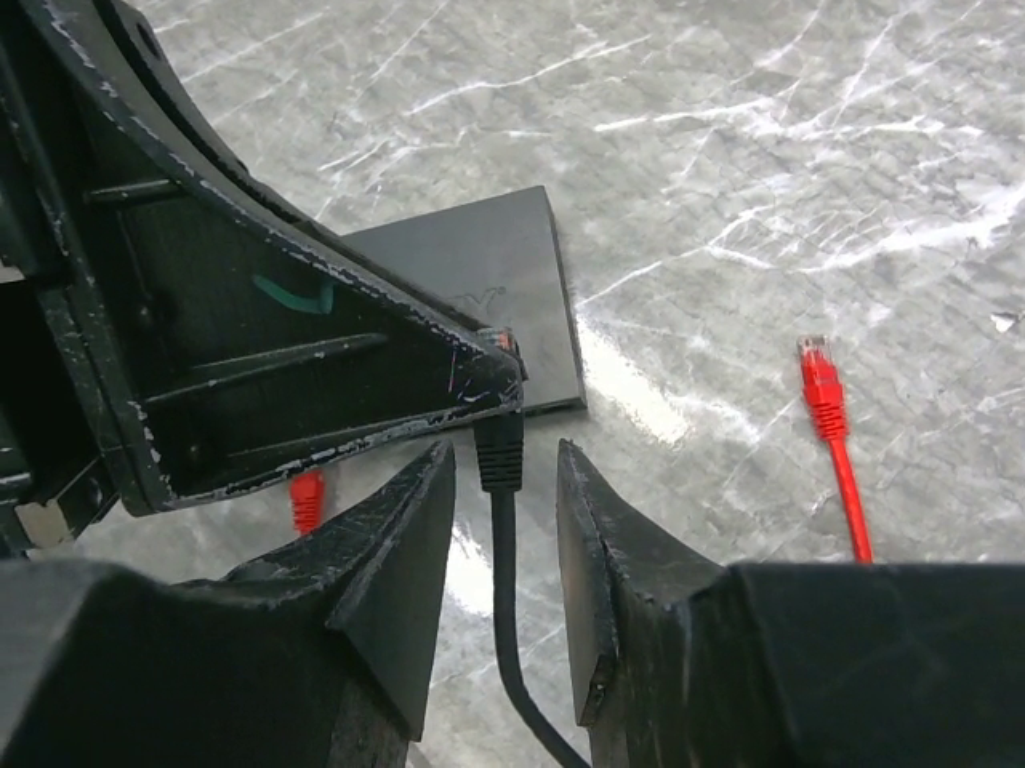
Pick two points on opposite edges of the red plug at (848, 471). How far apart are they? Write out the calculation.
Physical size ≈ 8.6 cm
Opposite edges: (807, 338), (871, 546)
Size in pixels = √((871 − 807)² + (546 − 338)²) = 218 px
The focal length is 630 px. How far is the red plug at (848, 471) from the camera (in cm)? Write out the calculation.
Depth = focal length × physical size / size in pixels = 630 × 8.6 / 218 = 24.9 cm
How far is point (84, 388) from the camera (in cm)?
11.5
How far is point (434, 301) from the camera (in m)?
0.154
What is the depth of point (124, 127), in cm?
10.7
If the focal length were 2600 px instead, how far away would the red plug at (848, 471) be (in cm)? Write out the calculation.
Depth = focal length × physical size / size in pixels = 2600 × 8.6 / 218 = 102.6 cm
